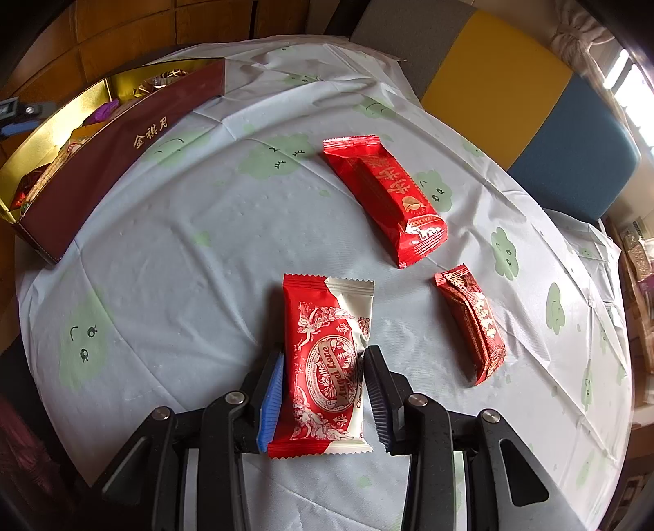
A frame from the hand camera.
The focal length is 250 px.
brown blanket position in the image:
Not found
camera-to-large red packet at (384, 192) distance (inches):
6.4
